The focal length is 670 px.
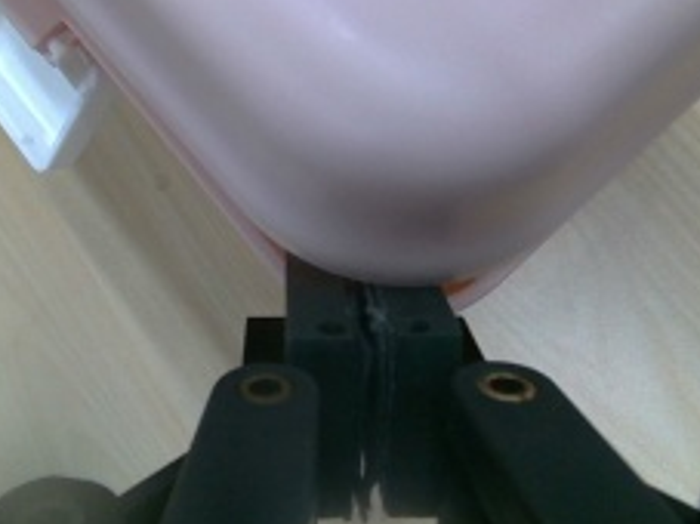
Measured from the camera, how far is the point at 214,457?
61 millimetres

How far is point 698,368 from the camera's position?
0.756 feet

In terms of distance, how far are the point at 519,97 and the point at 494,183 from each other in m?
0.010

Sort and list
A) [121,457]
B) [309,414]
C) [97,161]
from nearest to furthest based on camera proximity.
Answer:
[309,414] < [121,457] < [97,161]

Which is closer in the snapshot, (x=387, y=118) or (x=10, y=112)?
(x=387, y=118)

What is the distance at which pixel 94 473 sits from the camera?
238 mm

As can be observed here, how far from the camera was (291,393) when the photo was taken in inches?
2.82

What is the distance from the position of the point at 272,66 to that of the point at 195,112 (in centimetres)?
1.5

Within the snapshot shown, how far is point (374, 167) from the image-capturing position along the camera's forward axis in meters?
0.078

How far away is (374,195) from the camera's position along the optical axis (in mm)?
80

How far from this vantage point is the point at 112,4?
8.8 cm

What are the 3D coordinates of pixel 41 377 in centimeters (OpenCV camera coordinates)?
(-11.7, 4.4, 24.5)

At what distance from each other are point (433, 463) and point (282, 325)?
2.7cm

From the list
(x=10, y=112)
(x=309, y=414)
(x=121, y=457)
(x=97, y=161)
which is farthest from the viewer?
(x=97, y=161)

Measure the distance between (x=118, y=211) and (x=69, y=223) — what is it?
0.068ft

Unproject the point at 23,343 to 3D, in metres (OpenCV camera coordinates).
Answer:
(-0.126, 0.032, 0.248)

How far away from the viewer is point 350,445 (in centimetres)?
8.3

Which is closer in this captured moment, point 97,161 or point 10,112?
point 10,112

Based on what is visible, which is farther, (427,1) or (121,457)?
(121,457)

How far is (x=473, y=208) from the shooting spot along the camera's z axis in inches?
3.22

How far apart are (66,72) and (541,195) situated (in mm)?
91

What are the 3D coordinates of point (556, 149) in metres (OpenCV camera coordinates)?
(0.024, -0.013, 0.080)

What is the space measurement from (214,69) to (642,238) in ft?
0.645
